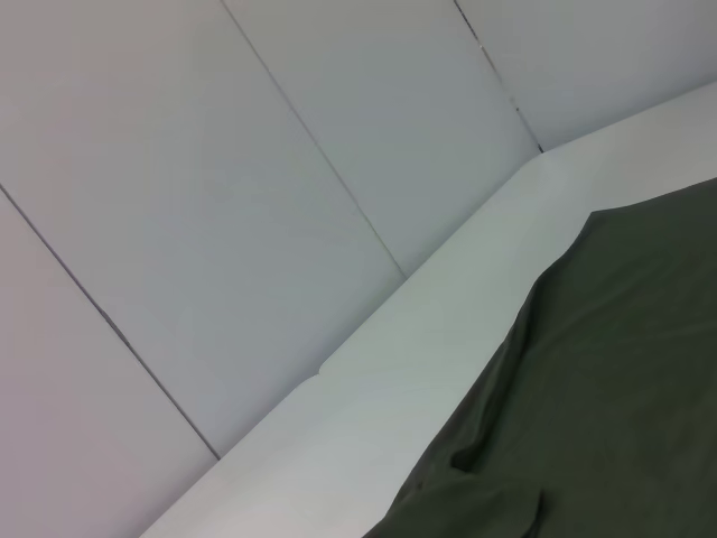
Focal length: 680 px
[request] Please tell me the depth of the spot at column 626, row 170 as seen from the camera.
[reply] In this image, the depth of the spot at column 626, row 170 is roughly 0.845 m.
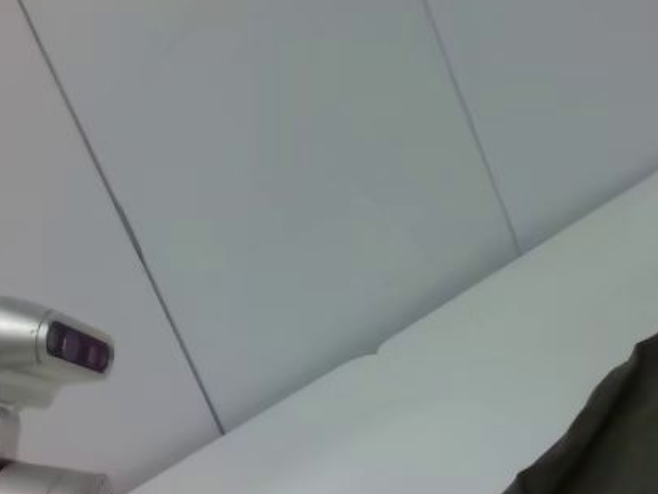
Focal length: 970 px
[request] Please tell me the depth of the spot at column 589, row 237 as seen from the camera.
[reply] In this image, the depth of the spot at column 589, row 237 is roughly 1.013 m.
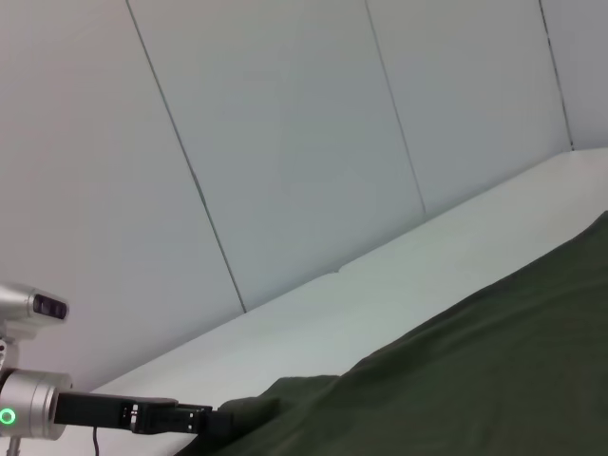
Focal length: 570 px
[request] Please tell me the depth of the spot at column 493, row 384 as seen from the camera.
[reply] In this image, the depth of the spot at column 493, row 384 is roughly 0.473 m.
